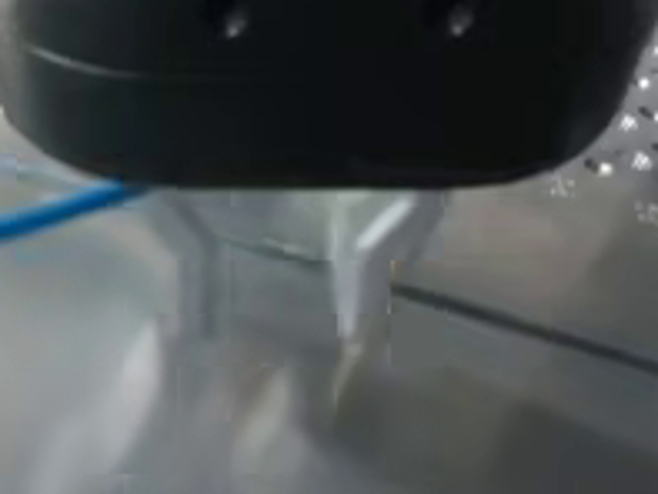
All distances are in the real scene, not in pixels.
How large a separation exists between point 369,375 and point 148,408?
0.04 metres

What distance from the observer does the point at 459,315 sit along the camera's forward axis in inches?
7.14

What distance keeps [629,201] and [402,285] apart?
77 millimetres

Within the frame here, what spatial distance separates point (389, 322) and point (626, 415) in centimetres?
4.1

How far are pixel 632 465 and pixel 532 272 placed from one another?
48 millimetres

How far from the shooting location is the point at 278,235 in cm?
18.4

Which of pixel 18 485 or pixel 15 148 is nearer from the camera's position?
pixel 18 485

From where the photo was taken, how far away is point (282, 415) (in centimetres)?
14.7

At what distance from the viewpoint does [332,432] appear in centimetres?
14.7

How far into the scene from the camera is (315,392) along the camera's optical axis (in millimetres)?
153

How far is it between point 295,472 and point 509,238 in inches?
3.39

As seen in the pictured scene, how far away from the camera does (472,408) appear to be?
0.16 meters

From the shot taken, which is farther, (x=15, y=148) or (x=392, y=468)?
(x=15, y=148)

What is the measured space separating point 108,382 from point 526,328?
0.259ft

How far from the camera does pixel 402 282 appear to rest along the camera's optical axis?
18.4 cm

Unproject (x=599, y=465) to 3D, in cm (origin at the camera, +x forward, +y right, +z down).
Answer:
(16.0, 4.1, 3.3)

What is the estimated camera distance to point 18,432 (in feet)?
0.42

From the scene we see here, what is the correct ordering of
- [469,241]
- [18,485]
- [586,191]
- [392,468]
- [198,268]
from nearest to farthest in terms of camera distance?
[18,485]
[392,468]
[198,268]
[469,241]
[586,191]

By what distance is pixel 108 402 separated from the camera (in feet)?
0.45

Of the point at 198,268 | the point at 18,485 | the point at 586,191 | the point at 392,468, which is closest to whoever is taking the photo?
the point at 18,485

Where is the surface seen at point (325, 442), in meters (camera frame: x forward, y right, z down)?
(0.145, 0.000, 0.028)

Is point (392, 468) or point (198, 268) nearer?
point (392, 468)

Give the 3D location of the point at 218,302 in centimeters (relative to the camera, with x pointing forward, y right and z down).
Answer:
(16.3, -1.8, 0.9)
